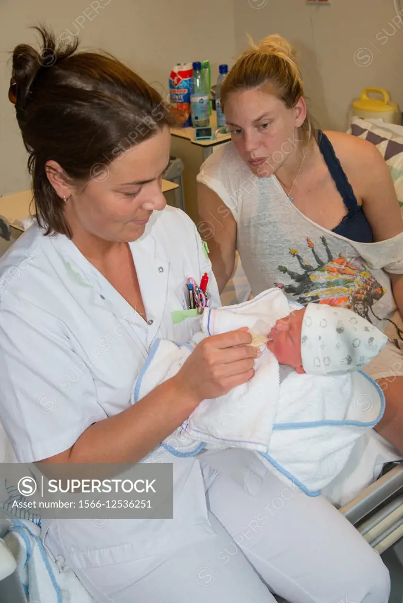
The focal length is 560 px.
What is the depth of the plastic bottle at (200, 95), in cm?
287.5
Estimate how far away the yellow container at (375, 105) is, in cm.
247.5
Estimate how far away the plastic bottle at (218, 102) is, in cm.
295.7
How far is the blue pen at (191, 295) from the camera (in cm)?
142.1
